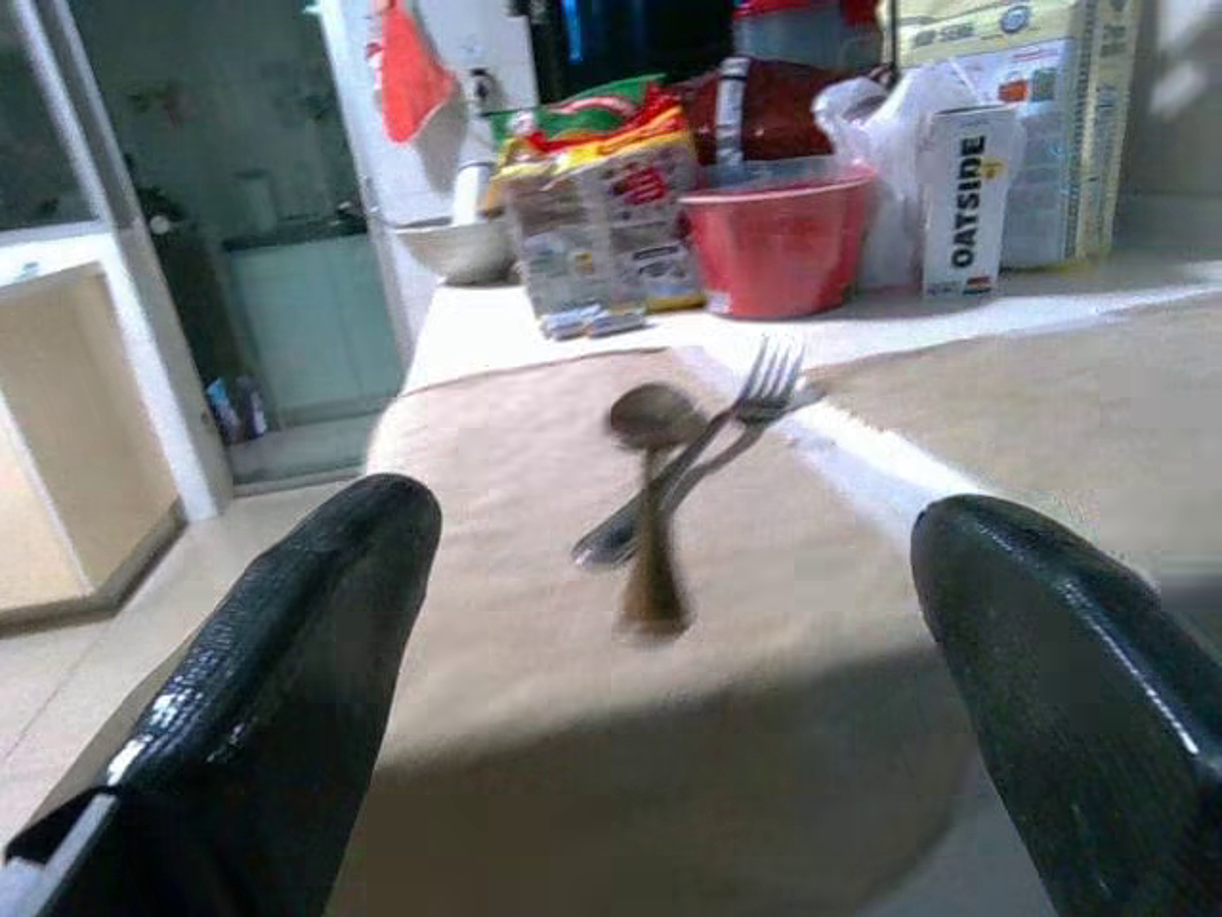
need width of the white carton at column 965, row 161
A) 4.7 cm
B) 10.9 cm
C) 7.1 cm
D) 3.1 cm

A

I'd like the distance from the camera to the spoon at column 655, row 419.
A) 34.7 cm
B) 72.1 cm

A

what depth is the white carton at column 965, row 161 at
A) 92.8 cm
B) 44.8 cm

B

What's the end-to-end length of the white carton at column 965, row 161?
A) 21.5 cm
B) 10.8 cm

B

